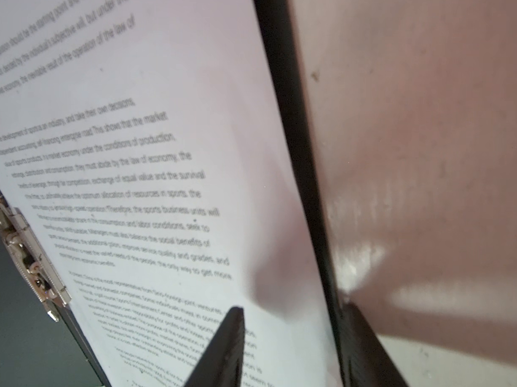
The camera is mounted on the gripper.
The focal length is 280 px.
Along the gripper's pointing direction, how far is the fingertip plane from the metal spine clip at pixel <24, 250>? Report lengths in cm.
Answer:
roughly 9.0 centimeters
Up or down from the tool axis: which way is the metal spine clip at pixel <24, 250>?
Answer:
down
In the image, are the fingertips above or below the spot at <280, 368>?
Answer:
above
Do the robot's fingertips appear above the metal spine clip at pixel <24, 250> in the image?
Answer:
nope
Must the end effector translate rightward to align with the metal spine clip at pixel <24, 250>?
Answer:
nope
